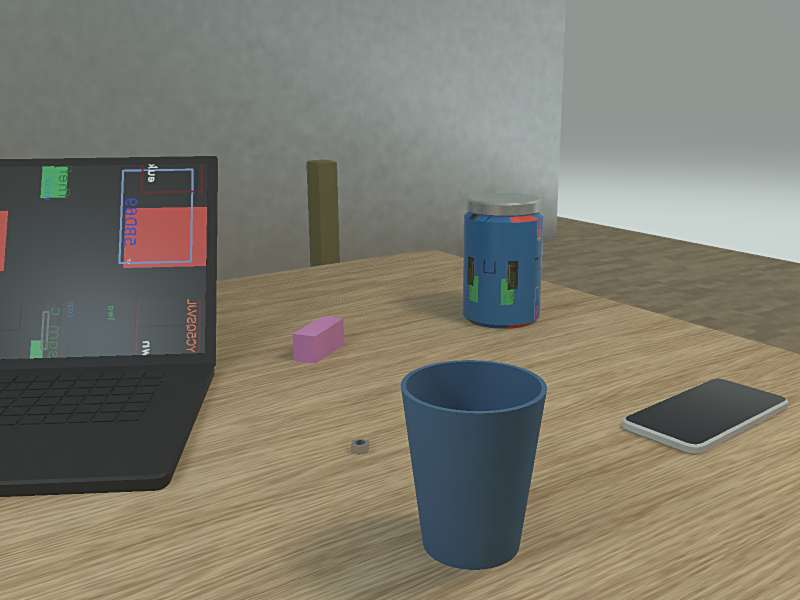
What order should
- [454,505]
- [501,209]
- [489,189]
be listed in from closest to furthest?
[454,505] → [501,209] → [489,189]

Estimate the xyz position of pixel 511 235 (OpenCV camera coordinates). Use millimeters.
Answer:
(119, -69, 893)

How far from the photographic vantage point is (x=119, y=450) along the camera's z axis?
610 mm

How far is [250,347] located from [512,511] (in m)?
0.46

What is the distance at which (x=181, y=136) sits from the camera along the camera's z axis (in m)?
3.76

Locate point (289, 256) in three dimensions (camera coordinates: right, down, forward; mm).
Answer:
(-573, -226, 4339)

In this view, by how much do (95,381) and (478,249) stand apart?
0.41 m

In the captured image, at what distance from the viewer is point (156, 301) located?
80.2 cm

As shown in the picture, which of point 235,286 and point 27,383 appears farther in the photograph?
point 235,286

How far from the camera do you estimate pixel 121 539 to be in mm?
516

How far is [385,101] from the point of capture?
4.63 metres

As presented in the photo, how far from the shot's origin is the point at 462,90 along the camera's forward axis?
5.08 m

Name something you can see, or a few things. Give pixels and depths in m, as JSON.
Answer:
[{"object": "nut", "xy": [360, 446], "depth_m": 0.625}, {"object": "cup", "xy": [472, 457], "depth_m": 0.453}]

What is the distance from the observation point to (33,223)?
0.81 metres

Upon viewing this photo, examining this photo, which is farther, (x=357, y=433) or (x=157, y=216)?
(x=157, y=216)

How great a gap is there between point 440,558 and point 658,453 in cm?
22.1

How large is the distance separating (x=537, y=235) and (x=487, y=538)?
49.1cm

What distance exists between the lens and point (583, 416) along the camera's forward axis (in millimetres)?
692
